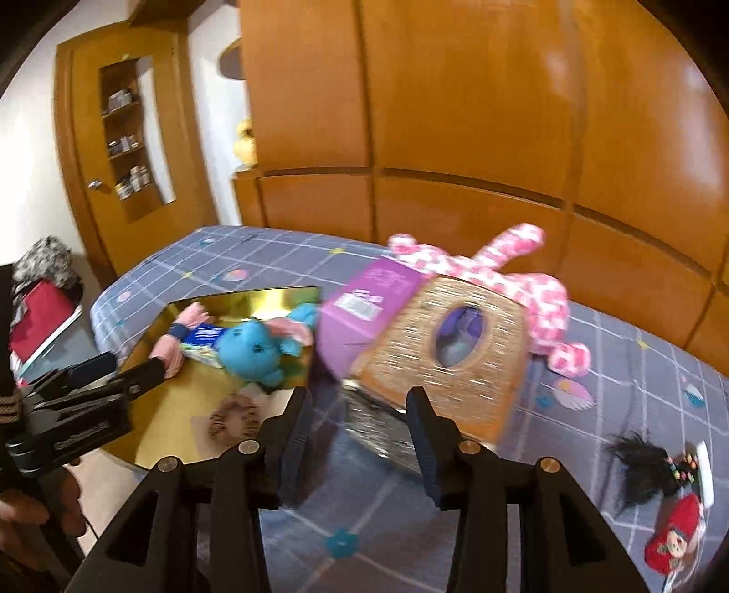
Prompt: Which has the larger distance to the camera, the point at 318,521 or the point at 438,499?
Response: The point at 318,521

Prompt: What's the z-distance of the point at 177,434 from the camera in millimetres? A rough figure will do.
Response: Around 256 mm

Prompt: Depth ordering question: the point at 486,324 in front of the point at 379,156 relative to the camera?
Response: Yes

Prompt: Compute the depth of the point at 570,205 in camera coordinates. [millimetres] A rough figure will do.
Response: Around 332 mm

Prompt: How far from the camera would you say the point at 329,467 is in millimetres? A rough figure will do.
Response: Around 230 mm

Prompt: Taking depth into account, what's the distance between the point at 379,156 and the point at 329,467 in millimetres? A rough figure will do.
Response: Around 517 mm

